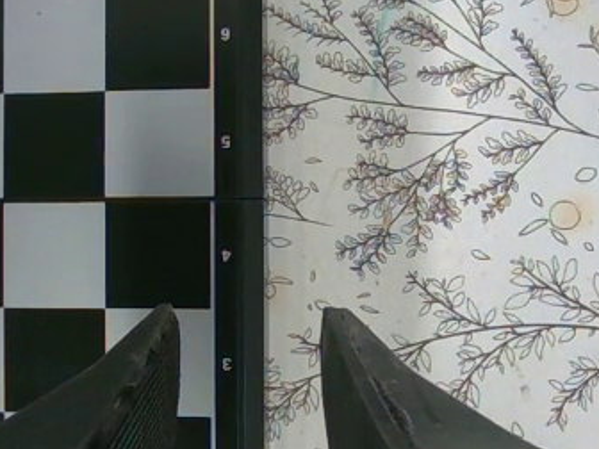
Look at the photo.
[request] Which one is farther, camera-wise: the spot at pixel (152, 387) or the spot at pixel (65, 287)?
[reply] Between the spot at pixel (65, 287) and the spot at pixel (152, 387), the one that lies farther from the camera is the spot at pixel (65, 287).
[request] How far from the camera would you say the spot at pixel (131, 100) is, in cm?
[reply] The spot at pixel (131, 100) sits 22.8 cm from the camera.
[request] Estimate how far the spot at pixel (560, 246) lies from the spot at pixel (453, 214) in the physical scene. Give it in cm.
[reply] The spot at pixel (453, 214) and the spot at pixel (560, 246) are 3.3 cm apart.
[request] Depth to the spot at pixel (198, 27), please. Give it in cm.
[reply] Judging by eye, the spot at pixel (198, 27) is 22.7 cm from the camera.
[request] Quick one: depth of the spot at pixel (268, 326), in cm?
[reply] The z-distance from the camera to the spot at pixel (268, 326) is 24.1 cm.
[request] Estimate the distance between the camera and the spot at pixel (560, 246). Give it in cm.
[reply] The estimated depth of the spot at pixel (560, 246) from the camera is 23.8 cm.
